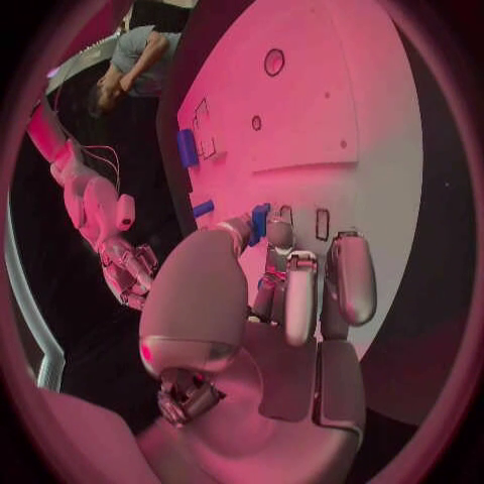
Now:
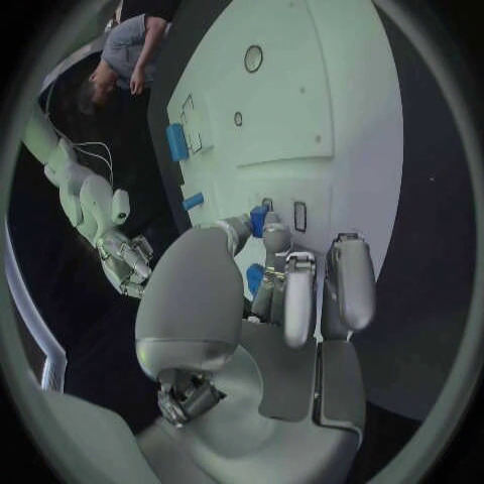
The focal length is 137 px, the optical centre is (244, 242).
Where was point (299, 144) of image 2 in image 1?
[323, 150]
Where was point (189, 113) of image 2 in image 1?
[202, 117]
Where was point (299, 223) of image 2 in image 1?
[321, 231]
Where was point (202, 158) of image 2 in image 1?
[213, 165]
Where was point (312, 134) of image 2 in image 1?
[336, 139]
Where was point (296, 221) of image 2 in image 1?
[318, 229]
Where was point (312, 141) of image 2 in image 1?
[336, 146]
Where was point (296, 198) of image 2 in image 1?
[319, 205]
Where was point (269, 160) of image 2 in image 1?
[290, 166]
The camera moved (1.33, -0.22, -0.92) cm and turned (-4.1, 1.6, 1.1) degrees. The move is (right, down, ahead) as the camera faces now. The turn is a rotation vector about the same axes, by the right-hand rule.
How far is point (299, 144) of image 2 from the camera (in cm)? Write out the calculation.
In image 1: (323, 150)
Lens distortion: too large to triangulate
Estimated depth ≈ 9.0 cm
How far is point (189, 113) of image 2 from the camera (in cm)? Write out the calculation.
In image 1: (202, 117)
Lens distortion: too large to triangulate
Estimated depth ≈ 15.5 cm
